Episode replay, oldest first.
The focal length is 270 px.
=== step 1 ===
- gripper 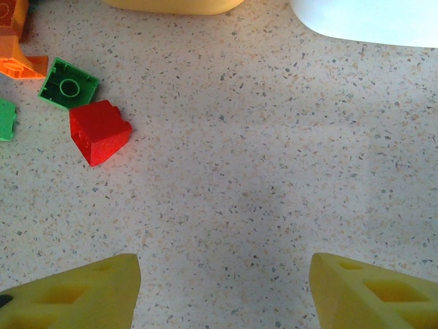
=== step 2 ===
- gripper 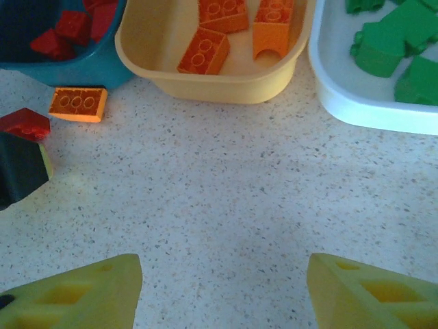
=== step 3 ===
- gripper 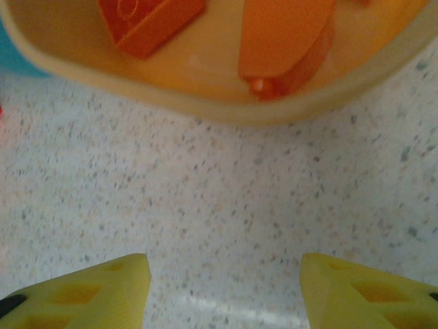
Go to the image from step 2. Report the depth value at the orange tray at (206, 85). about 0.212 m
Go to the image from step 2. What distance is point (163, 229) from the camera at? about 0.251 m
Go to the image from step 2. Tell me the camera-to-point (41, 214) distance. about 0.287 m
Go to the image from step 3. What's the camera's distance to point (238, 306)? about 0.141 m
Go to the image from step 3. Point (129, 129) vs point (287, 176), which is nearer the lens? point (287, 176)
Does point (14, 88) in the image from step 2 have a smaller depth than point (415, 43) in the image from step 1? no
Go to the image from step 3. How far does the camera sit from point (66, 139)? about 0.187 m
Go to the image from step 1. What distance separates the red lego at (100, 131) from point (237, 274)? about 0.134 m
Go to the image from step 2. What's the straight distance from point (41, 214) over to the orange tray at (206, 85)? about 0.228 m
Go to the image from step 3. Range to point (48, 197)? about 0.196 m
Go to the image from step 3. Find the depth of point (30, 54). about 0.099 m
